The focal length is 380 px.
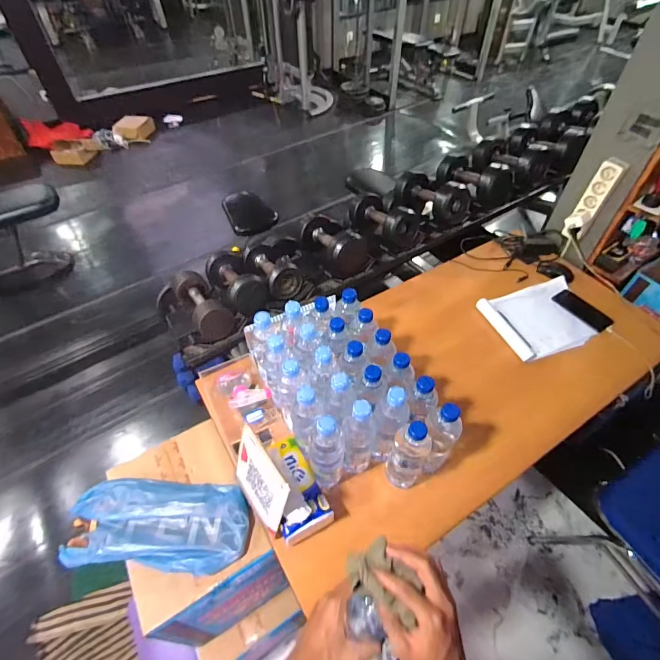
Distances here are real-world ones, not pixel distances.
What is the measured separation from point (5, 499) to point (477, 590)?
2.06 meters

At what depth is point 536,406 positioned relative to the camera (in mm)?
942

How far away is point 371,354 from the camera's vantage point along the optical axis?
811mm

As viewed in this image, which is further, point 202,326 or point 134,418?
point 134,418

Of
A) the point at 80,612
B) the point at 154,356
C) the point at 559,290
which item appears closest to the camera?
the point at 559,290

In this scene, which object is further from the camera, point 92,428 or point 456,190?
point 92,428

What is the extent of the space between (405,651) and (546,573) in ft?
4.54

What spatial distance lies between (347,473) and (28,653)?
1.57 meters

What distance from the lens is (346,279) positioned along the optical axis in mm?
1187

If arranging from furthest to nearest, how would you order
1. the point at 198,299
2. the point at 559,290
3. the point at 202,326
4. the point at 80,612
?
the point at 80,612
the point at 559,290
the point at 198,299
the point at 202,326

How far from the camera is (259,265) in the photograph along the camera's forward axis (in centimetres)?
116.2

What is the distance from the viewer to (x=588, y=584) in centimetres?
144.9

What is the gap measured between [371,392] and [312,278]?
0.49 meters

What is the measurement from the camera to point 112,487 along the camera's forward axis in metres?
0.83

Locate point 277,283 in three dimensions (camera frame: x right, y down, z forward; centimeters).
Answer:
(-14.6, -13.1, 106.3)

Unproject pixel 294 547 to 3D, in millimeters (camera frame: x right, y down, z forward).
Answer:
(-70, 423, 738)

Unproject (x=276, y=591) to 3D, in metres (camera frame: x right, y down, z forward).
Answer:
(-0.142, 0.699, 1.015)

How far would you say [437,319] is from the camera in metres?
1.14

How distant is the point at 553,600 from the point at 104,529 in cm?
152.9

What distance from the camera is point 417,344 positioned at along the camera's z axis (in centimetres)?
106.2

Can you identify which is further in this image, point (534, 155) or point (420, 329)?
point (534, 155)

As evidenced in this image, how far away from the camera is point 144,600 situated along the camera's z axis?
2.471 feet

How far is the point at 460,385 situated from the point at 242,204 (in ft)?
7.01
